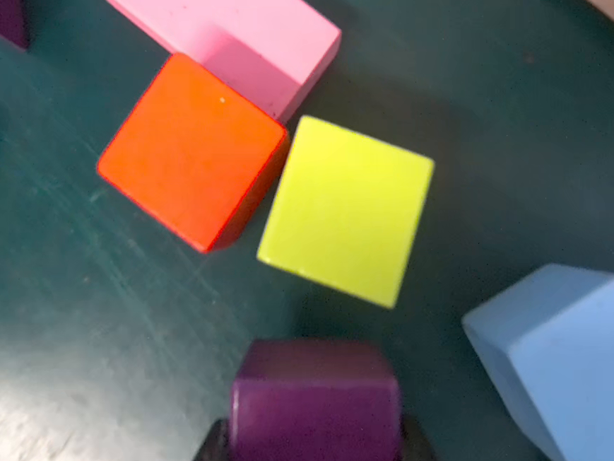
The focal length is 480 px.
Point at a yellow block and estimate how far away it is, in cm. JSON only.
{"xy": [342, 223], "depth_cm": 9.7}
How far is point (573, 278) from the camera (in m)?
0.107
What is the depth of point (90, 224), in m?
0.126
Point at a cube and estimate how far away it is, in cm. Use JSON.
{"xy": [314, 429], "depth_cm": 8.2}
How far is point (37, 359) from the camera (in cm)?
12.3
